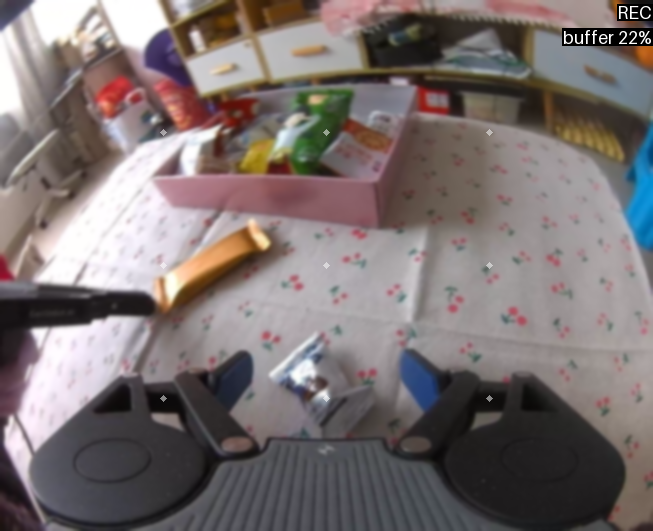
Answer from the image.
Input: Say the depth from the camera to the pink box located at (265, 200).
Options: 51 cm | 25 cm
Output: 25 cm
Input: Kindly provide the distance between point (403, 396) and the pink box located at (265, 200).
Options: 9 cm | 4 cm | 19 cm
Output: 19 cm
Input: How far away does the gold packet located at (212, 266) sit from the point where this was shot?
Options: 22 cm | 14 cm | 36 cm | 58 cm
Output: 22 cm
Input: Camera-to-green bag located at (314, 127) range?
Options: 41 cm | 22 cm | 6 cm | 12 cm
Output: 22 cm
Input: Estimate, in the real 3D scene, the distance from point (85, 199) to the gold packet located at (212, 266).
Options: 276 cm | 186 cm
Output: 186 cm
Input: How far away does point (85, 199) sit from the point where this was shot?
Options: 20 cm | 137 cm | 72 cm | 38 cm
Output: 137 cm
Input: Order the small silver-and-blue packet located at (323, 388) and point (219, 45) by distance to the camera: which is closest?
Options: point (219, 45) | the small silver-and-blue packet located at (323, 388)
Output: the small silver-and-blue packet located at (323, 388)
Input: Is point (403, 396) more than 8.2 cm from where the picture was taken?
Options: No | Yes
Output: Yes
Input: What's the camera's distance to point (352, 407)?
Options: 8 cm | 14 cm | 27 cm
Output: 14 cm
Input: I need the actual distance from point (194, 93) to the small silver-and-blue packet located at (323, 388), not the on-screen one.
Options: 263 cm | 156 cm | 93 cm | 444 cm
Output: 156 cm
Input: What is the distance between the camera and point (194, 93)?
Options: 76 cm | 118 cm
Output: 118 cm
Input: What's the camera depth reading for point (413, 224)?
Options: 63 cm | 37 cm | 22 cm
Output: 22 cm
